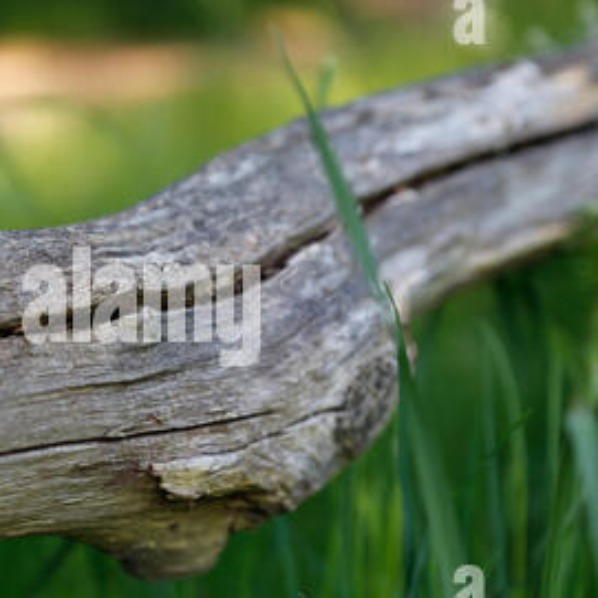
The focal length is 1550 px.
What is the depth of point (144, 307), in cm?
57.7
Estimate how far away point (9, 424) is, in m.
0.55
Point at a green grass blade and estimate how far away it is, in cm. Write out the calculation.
Location: (338, 186)
Endpoints: (279, 34), (387, 314)
Size in pixels = √((387 − 279)² + (314 − 34)²) = 300 px
True size ≈ 10.5 cm
Depth = focal length × true size / size in pixels = 1550 × 10.5 / 300 = 54.2 cm
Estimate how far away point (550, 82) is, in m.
0.76
